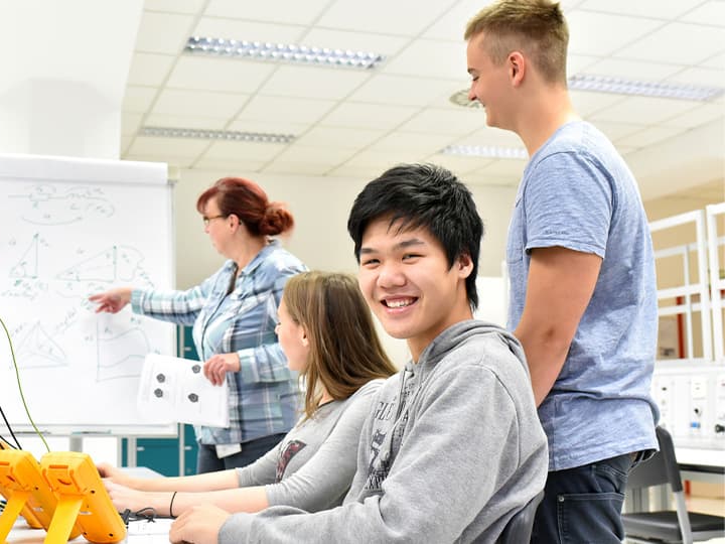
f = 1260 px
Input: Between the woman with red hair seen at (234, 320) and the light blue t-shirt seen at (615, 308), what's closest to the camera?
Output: light blue t-shirt
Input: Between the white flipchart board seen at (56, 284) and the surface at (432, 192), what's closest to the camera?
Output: surface at (432, 192)
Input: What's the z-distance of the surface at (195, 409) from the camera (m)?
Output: 3.775
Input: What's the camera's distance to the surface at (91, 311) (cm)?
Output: 438.4
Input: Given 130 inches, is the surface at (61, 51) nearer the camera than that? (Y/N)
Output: N
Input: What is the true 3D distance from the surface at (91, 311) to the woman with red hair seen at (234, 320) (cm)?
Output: 75.0
